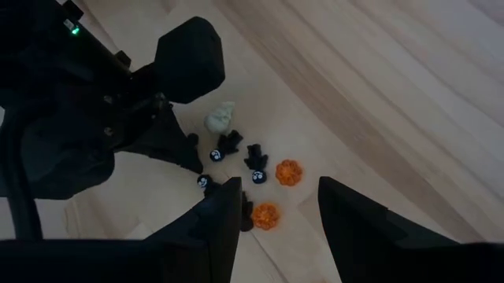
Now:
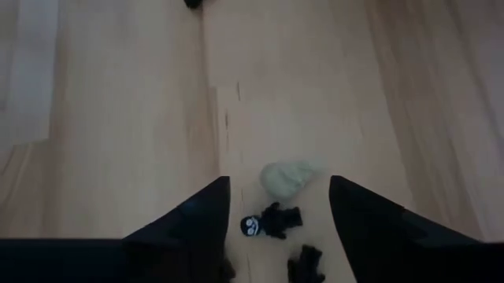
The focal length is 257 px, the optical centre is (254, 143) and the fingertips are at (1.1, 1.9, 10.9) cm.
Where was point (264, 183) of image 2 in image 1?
[208, 128]
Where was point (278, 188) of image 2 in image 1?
[217, 127]
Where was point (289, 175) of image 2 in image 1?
[218, 115]
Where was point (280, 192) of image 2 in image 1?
[220, 128]
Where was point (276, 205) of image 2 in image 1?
[222, 136]
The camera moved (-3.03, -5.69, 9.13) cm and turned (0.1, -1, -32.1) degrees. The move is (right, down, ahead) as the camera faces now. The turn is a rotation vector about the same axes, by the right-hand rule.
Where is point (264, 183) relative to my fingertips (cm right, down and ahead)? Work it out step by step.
In image 1: (208, 128)
Lens distortion: small
Without the rotation = (208, 128) rotated by (-0.1, 1, 32.1) degrees = (227, 108)
Shift in y = 108 - 183 = -75 px
Pixels from centre = 108 - 143 = -35 px
Depth = (focal length * move down - pixels from centre * move ahead) / shift = (257 * (-5.69) - (-35) * 9.13) / (-75) = (-1462.33 - (-319.55)) / (-75) = -1142.78 / (-75) = 15.2 cm
Right of the camera = (x - centre x) * depth / focal length = (264 - 254) * 15.2 / 257 = 0.6 cm
Down from the camera = (y - centre y) * depth / focal length = (183 - 143) * 15.2 / 257 = 2.4 cm
From the fingertips = (right, down, depth) - fingertips = (0.6, 2.4, 15.2) - (1.1, 1.9, 10.9) = (-0.5, 0.5, 4.3) cm
If I closed now, would that point be between the fingertips? no
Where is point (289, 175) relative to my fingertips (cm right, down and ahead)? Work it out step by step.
In image 1: (218, 115)
Lens distortion: small
Without the rotation = (218, 115) rotated by (-0.1, 1, 32.1) degrees = (243, 102)
Shift in y = 102 - 175 = -73 px
Pixels from centre = 102 - 143 = -41 px
Depth = (focal length * move down - pixels from centre * move ahead) / shift = (257 * (-5.69) - (-41) * 9.13) / (-73) = (-1462.33 - (-374.33)) / (-73) = -1088 / (-73) = 14.9 cm
Right of the camera = (x - centre x) * depth / focal length = (289 - 254) * 14.9 / 257 = 2.0 cm
Down from the camera = (y - centre y) * depth / focal length = (175 - 143) * 14.9 / 257 = 1.9 cm
From the fingertips = (right, down, depth) - fingertips = (2.0, 1.9, 14.9) - (1.1, 1.9, 10.9) = (0.9, 0.0, 4.0) cm
If I closed now, would that point be between the fingertips? no
